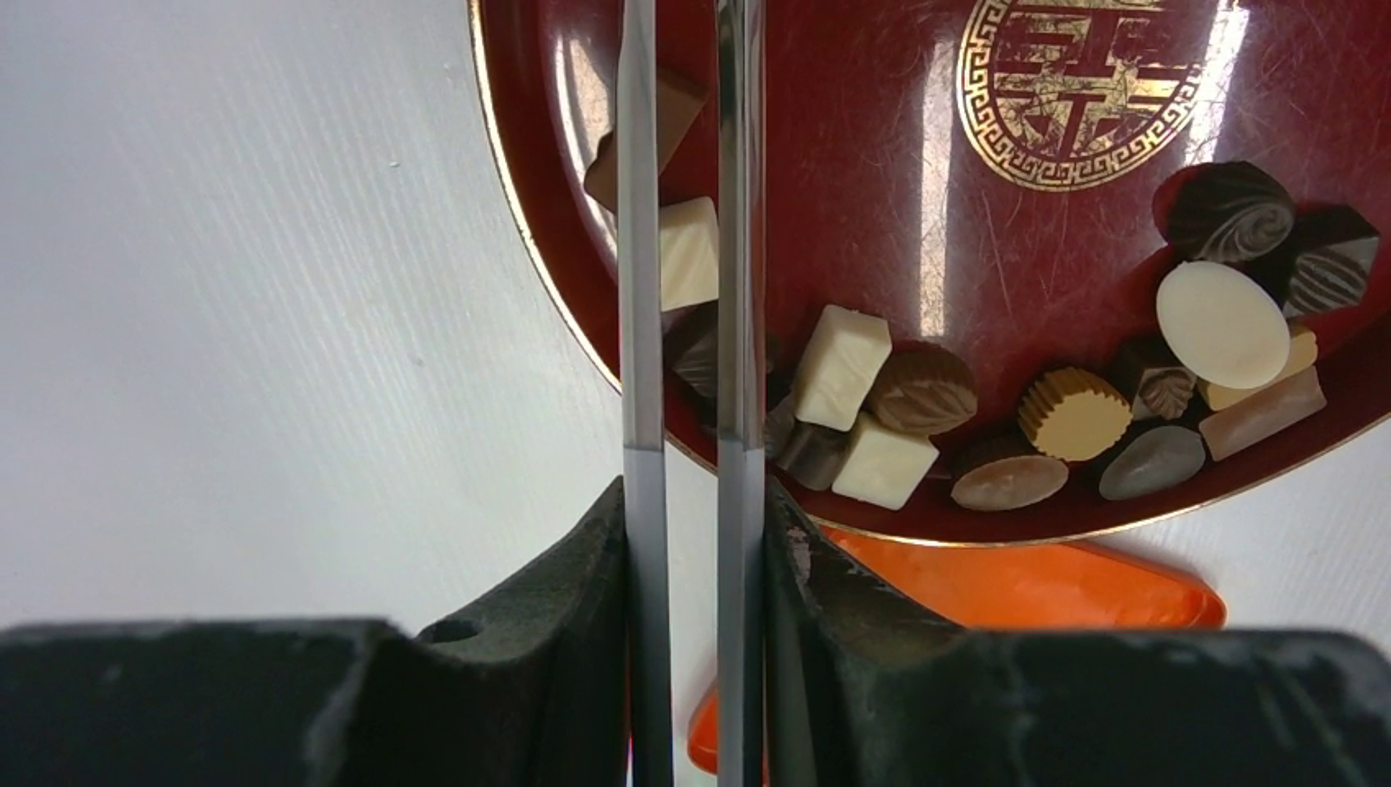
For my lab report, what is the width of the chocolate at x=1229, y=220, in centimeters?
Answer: 2.9cm.
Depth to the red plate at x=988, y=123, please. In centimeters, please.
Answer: 18.7cm.
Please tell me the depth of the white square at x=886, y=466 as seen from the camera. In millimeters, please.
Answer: 229mm.
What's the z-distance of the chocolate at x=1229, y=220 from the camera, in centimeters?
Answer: 18.9cm.
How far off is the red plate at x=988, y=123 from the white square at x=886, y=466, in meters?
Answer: 0.105m.
